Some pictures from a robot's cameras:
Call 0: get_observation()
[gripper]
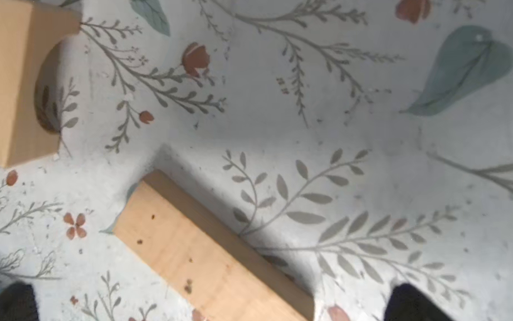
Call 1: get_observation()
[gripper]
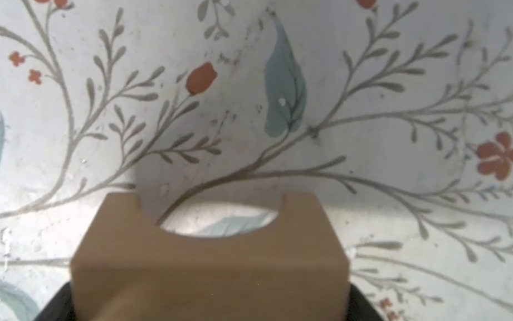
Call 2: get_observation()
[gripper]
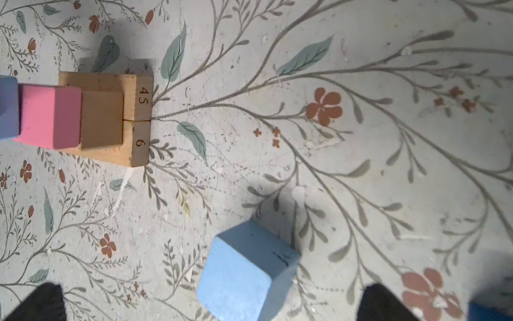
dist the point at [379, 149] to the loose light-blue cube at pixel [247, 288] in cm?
7.5 cm
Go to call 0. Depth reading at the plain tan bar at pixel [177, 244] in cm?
14.2 cm
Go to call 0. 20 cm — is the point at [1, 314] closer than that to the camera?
yes
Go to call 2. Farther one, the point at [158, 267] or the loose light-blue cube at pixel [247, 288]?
the point at [158, 267]
